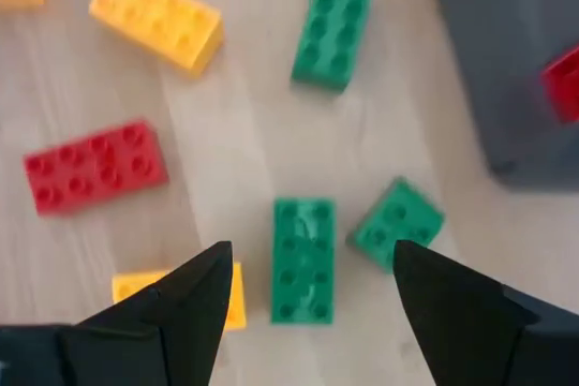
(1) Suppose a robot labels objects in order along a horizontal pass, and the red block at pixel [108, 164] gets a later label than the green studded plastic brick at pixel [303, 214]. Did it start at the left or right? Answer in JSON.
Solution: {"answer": "right"}
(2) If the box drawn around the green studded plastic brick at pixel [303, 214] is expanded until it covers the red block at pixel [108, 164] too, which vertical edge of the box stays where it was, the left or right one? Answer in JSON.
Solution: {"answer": "right"}
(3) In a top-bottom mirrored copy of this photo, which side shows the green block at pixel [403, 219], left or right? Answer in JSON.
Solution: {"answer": "right"}
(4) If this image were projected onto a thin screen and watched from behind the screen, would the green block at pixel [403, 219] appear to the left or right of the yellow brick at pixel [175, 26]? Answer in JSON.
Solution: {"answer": "left"}
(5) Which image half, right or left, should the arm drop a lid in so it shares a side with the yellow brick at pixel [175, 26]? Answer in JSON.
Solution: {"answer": "left"}
